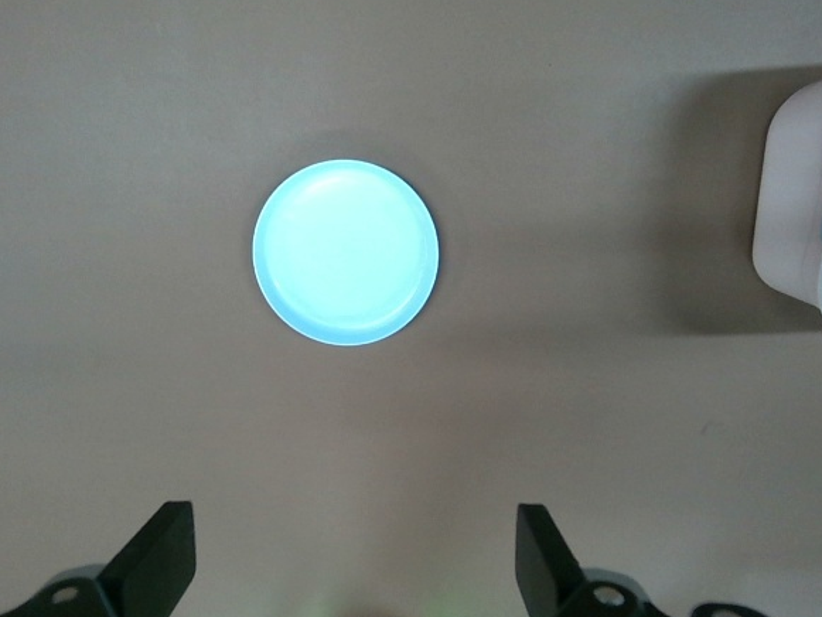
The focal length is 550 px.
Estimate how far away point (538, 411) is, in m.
0.604
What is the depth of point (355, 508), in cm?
64.2
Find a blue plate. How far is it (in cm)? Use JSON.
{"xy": [347, 252], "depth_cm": 56.0}
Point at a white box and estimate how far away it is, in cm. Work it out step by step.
Position in the image: (787, 194)
Opposite edges: (795, 94), (795, 297)
Size in the image = 297 - 94 = 203 px
Real size ≈ 18.1 cm
Depth = focal length × real size / size in the image = 550 × 18.1 / 203 = 49.0 cm
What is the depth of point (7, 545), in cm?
66.7
